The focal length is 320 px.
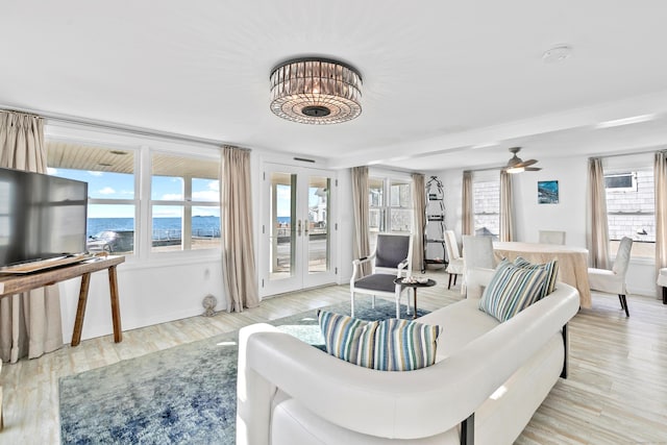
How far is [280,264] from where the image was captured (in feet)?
16.7

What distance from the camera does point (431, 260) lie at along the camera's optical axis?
7.33 meters

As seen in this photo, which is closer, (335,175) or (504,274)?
(504,274)

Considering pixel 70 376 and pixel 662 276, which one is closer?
pixel 70 376

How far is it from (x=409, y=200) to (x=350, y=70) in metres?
5.49

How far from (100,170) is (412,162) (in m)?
4.92

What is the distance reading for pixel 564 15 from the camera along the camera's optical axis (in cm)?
160

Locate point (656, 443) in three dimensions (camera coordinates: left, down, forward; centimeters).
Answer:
(-176, 121, 175)

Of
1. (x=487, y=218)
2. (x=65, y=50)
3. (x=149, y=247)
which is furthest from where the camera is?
(x=487, y=218)

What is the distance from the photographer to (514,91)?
2570mm

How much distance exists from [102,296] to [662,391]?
4975 millimetres

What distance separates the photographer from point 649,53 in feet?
6.47

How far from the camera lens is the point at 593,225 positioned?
5.37 metres

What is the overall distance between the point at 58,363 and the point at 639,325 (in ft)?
19.2

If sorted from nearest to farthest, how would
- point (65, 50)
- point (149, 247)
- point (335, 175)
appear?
point (65, 50) < point (149, 247) < point (335, 175)

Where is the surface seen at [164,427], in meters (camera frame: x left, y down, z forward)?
(1.00, 1.21, 1.90)

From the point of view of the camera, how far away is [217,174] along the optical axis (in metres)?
4.39

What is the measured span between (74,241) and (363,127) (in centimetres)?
311

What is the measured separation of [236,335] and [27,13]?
9.50 ft

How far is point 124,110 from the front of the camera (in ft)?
9.78

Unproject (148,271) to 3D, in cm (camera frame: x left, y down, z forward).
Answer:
(217, 58, 378)

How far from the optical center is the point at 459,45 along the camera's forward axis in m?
1.89
